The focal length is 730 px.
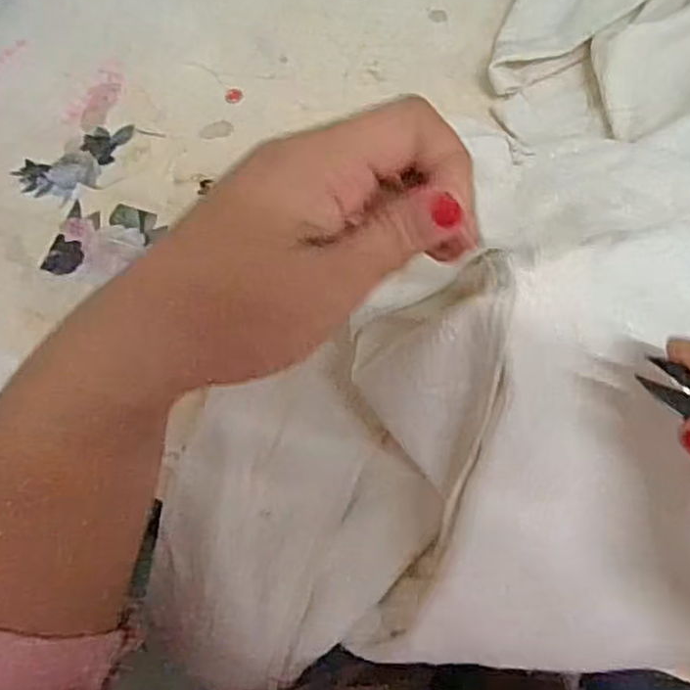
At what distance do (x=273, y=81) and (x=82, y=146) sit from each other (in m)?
0.106

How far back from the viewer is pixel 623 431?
0.250 meters

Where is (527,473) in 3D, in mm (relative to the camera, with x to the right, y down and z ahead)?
(65, 44, 252)

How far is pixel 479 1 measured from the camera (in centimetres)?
40.2

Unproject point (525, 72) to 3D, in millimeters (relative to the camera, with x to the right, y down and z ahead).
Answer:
(99, -148, 378)

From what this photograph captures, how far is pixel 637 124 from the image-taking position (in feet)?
1.174

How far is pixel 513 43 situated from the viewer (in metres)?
0.387

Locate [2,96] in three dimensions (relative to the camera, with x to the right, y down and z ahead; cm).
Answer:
(-18.3, -13.6, 40.7)

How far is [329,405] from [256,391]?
34 mm

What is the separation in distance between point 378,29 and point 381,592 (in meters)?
0.295

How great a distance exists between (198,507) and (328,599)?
65 millimetres

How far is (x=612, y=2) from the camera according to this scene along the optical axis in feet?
1.235

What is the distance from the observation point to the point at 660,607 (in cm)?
26.9

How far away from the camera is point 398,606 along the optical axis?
29.9cm

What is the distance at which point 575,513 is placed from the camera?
10.16 inches

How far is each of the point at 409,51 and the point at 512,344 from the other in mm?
226

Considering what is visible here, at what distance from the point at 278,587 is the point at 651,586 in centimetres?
14.2

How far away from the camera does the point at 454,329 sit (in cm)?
25.5
